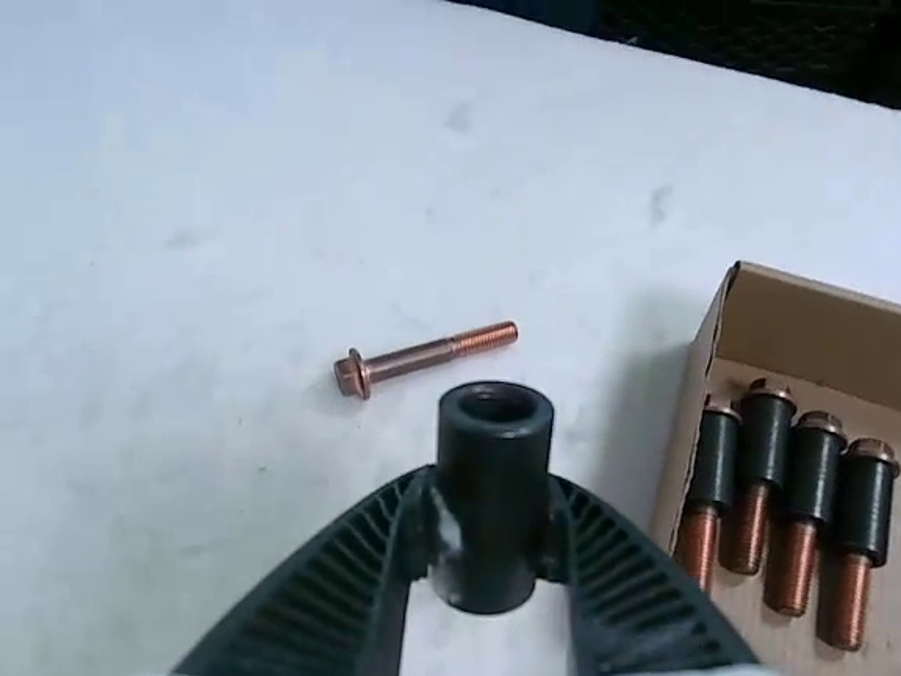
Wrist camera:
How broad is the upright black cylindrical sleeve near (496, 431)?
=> 2.0 centimeters
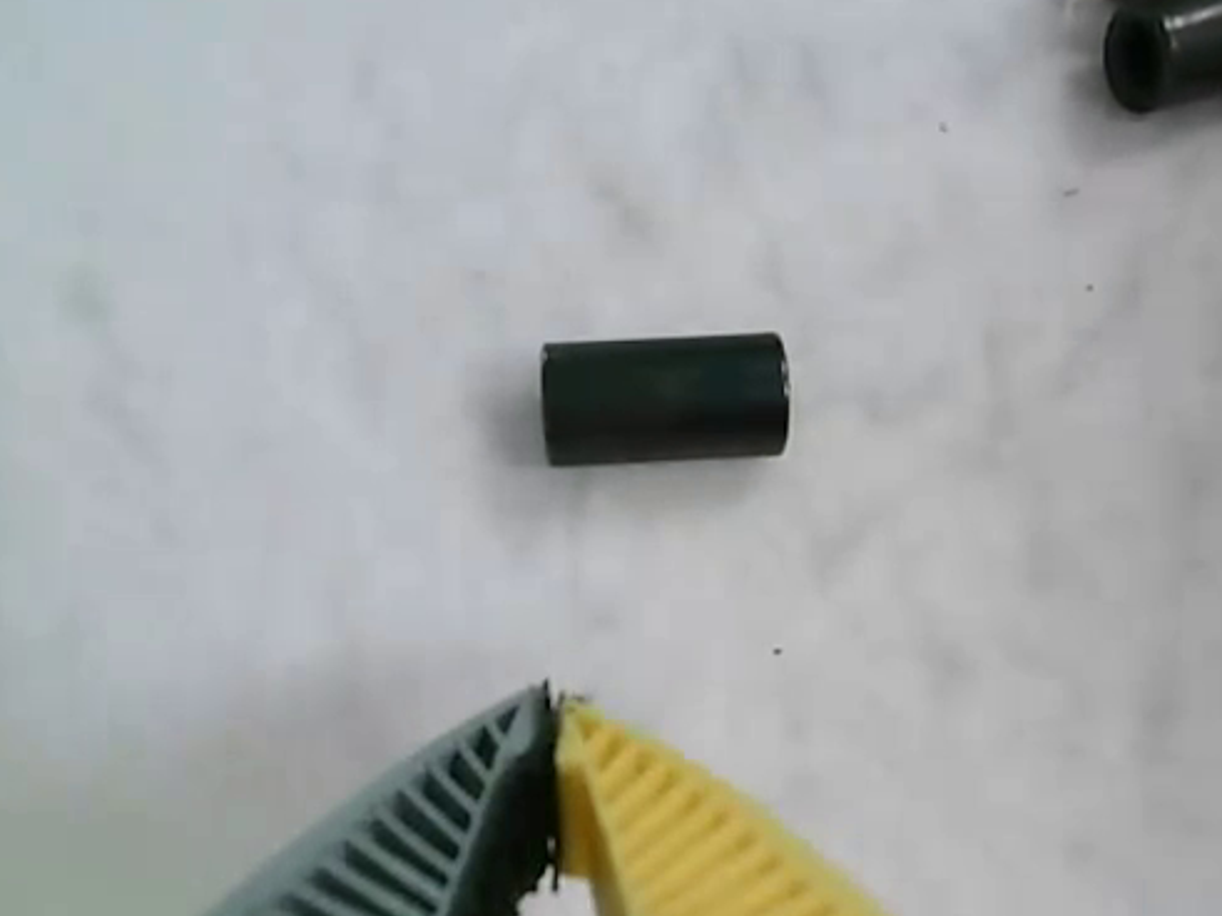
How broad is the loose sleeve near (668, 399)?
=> 1.7 centimeters
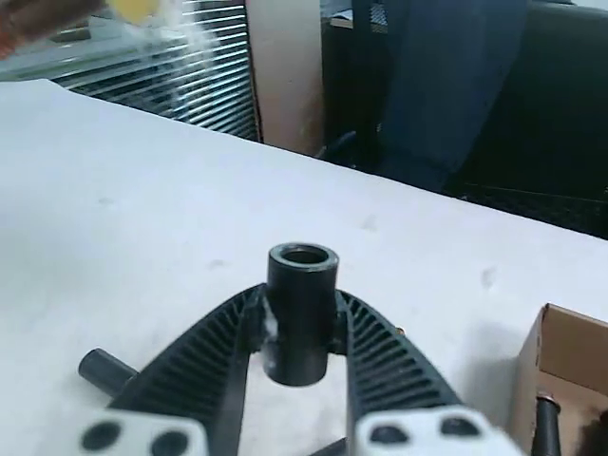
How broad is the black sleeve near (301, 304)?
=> 2.0 centimeters
